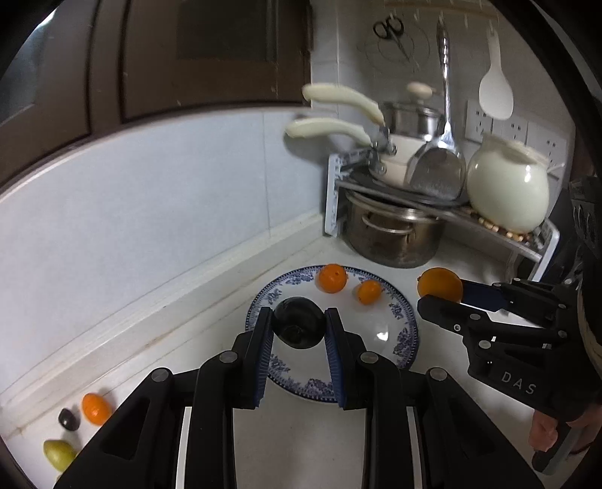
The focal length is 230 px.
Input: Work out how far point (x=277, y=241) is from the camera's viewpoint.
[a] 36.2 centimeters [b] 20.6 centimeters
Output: [a]
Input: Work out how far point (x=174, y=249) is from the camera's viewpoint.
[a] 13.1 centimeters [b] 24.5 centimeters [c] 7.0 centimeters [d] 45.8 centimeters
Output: [b]
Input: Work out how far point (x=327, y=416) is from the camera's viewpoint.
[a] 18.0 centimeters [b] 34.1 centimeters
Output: [a]
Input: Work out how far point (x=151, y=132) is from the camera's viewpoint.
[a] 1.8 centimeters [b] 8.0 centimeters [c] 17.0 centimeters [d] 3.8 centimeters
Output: [c]
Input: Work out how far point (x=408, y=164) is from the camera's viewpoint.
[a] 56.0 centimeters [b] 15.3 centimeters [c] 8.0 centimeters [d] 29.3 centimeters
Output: [d]
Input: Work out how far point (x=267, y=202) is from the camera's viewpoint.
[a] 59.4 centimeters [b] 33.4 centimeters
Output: [b]
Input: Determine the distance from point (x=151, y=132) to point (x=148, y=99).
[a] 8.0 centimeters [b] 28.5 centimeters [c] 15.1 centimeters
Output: [a]
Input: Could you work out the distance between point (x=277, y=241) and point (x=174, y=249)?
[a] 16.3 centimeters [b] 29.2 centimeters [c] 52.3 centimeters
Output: [a]
